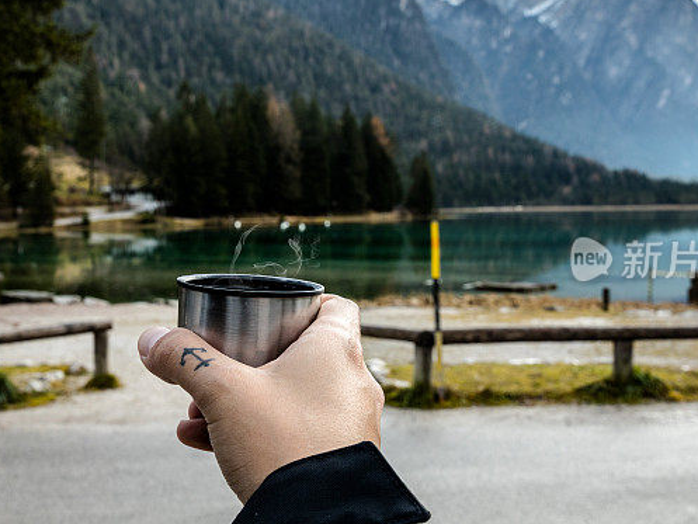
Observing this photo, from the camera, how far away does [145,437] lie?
6.36m

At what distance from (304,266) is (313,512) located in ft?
3.70

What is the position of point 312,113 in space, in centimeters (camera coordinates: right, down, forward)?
(-396, -1598, 7678)

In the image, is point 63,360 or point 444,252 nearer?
point 63,360

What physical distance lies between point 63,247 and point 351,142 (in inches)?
1408

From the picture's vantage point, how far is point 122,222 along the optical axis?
69.1m

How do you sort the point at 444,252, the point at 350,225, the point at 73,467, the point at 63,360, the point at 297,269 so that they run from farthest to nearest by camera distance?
the point at 350,225, the point at 444,252, the point at 63,360, the point at 73,467, the point at 297,269

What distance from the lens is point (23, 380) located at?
28.8ft

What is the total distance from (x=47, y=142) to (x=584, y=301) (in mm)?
19155

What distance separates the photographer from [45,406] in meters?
7.49

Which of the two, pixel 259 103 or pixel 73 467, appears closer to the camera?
pixel 73 467

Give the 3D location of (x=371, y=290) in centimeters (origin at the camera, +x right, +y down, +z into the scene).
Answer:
(88, 112, 2864)

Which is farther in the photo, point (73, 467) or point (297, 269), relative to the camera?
point (73, 467)

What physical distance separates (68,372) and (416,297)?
61.5ft

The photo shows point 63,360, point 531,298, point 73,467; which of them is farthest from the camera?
point 531,298

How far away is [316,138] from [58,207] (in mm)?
26888

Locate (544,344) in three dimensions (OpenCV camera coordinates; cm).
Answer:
(368, 157, 1371)

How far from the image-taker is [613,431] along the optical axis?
22.3ft

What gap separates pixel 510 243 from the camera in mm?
58763

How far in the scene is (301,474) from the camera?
0.85 meters

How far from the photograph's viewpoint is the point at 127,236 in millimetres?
55394

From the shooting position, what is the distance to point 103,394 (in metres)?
8.18

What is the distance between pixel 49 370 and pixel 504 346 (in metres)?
8.03
